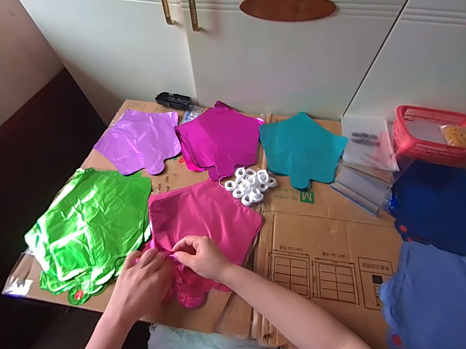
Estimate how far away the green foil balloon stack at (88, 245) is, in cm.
47.6
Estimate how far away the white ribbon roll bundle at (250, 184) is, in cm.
53.4
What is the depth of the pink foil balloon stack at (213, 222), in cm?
46.8
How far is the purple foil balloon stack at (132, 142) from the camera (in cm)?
61.2
